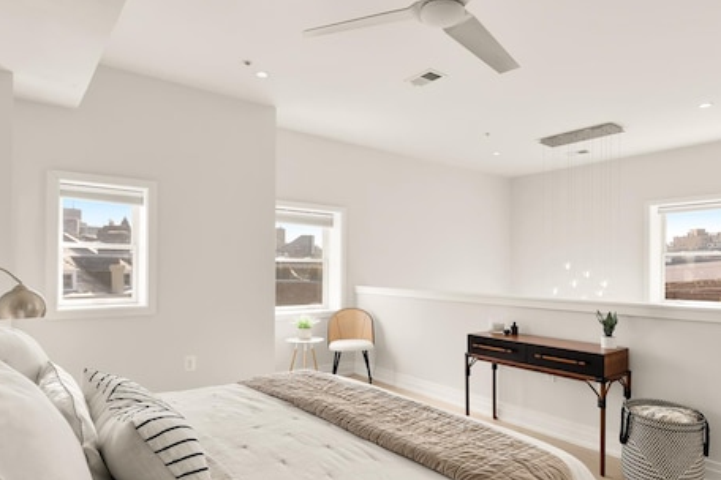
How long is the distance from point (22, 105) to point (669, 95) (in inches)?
192

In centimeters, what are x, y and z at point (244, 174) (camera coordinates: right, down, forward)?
(-100, -56, 431)

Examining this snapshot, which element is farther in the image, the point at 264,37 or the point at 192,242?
the point at 192,242

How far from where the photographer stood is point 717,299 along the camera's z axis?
5299 millimetres

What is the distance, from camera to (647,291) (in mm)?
5695

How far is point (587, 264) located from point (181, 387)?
516cm

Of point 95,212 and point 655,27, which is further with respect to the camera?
point 95,212

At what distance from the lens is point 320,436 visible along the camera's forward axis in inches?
74.5

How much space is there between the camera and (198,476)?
1.35 meters

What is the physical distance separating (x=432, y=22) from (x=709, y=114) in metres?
3.63

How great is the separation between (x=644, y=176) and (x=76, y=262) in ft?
19.9

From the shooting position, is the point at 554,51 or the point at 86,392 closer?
the point at 86,392

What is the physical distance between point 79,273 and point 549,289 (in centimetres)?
571

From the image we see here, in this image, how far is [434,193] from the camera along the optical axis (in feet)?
21.4

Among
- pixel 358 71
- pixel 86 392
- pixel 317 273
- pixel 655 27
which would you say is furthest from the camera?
pixel 317 273

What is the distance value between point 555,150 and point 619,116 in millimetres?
1324

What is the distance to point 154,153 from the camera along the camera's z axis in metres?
3.93

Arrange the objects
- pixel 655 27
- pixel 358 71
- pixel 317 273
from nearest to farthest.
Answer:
1. pixel 655 27
2. pixel 358 71
3. pixel 317 273

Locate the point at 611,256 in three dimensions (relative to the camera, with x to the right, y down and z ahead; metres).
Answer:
(3.24, 0.22, 6.06)

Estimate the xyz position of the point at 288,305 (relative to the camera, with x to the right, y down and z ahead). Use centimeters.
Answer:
(-78, 73, 533)

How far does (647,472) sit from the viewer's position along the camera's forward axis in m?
2.60

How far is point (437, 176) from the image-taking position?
6.59 meters

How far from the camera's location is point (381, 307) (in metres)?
5.34
